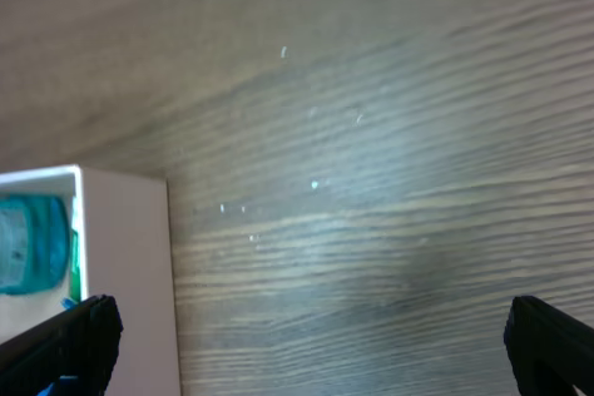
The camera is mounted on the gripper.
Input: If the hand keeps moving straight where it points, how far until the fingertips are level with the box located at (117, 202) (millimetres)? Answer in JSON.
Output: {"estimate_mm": 156}
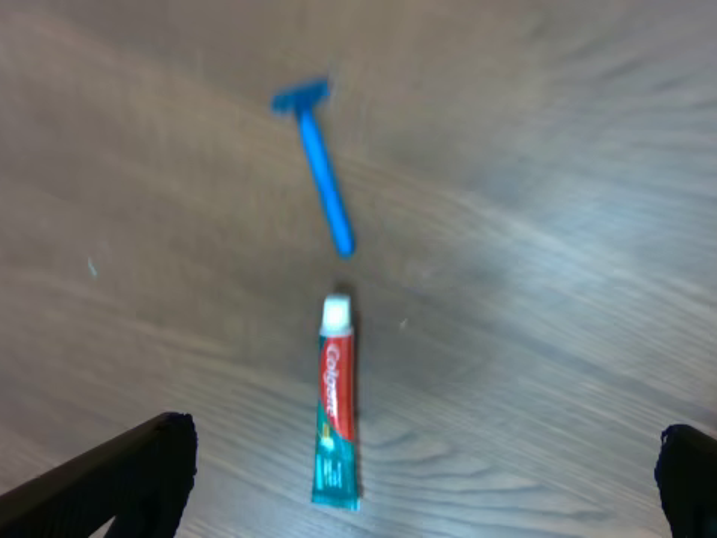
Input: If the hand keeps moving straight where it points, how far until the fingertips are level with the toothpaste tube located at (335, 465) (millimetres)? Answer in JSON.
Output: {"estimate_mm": 162}
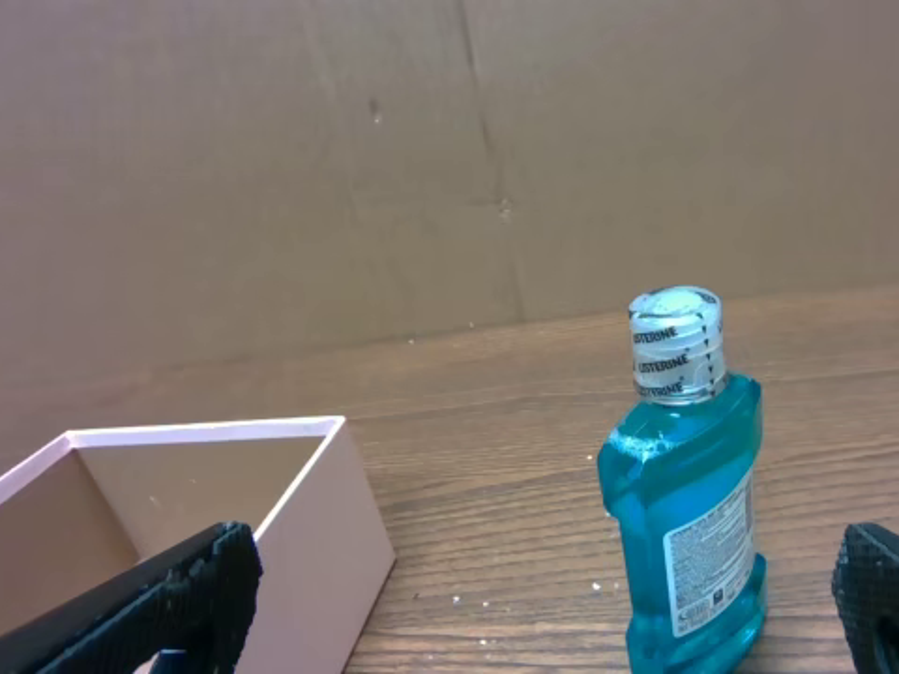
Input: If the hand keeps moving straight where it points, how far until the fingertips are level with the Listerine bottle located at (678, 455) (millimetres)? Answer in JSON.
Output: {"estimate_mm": 97}
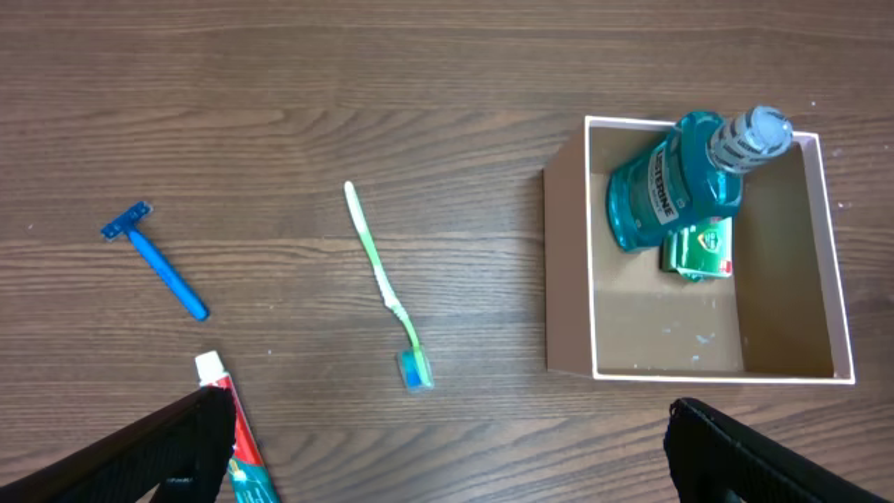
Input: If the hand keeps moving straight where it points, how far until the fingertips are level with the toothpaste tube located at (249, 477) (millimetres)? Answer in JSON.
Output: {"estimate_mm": 158}
